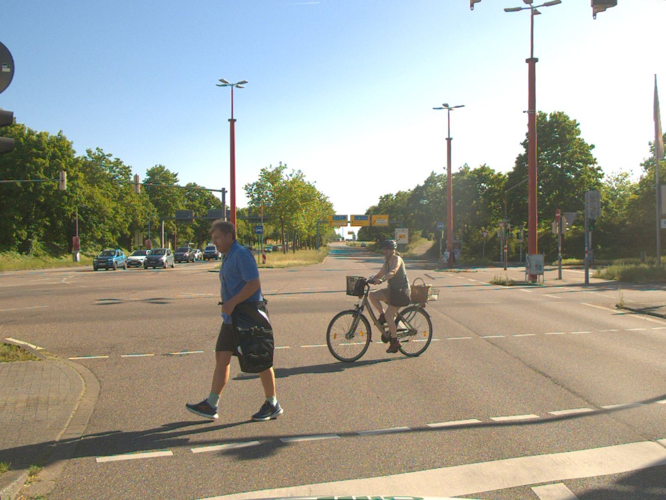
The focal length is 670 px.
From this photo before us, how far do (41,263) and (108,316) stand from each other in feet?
167

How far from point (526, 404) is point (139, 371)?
4.89 meters

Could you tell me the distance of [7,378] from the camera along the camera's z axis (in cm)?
809

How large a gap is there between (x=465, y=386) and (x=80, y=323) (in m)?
8.99

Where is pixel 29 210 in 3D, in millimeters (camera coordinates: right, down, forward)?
(-29285, -3637, 64900)

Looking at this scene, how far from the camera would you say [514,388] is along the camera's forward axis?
7808 millimetres

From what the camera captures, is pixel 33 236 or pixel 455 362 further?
pixel 33 236

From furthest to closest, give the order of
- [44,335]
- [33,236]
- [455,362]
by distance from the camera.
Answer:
[33,236]
[44,335]
[455,362]

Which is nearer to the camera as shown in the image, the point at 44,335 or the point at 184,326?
the point at 44,335

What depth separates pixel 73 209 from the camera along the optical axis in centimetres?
7341

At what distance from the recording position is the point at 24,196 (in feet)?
203

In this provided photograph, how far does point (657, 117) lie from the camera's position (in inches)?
1379

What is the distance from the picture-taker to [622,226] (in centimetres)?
6784

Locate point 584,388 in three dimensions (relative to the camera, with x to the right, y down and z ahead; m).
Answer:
(2.88, 1.50, 7.69)

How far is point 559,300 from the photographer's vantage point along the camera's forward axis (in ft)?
65.3

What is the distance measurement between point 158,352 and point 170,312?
581cm

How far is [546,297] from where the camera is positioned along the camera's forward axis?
847 inches

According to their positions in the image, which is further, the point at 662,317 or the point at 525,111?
the point at 525,111

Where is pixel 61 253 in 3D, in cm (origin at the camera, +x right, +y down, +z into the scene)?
(-3031, 44, 7507)

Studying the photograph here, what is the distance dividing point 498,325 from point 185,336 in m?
6.35

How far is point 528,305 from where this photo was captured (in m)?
18.5

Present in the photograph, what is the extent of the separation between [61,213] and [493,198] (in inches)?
1824

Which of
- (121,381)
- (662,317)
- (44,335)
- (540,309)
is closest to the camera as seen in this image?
(121,381)
